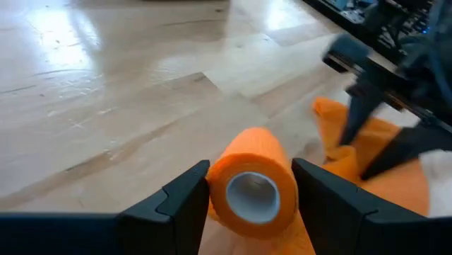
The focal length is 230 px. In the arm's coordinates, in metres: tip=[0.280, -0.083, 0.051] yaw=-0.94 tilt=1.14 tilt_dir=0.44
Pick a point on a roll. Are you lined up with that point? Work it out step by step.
Roll: pixel (251, 185)
Spot straight below the gripper: (206, 218)
Offset right in the image ≈ -0.004 m
Offset up in the image ≈ -0.014 m (as if seen from straight overhead; perspective puts the point's pixel above the landing spot)
Image right, in the arm's axes = (cos(yaw), sin(yaw)) = (cos(-0.94), sin(-0.94)) = (0.590, -0.808)
Image up, in the arm's axes = (-sin(yaw), cos(yaw)) = (0.808, 0.590)
Move = offset right × image right + offset up × image up = -0.004 × (0.590, -0.808) + (-0.014) × (0.808, 0.590) = (-0.014, -0.005) m
Goal = tip + move = (0.280, -0.083) + (-0.014, -0.005) = (0.266, -0.088) m
Length of the move = √((-0.014)² + (-0.005)²) = 0.015 m
Lined up (within 0.02 m)? 0.015 < 0.02, so yes
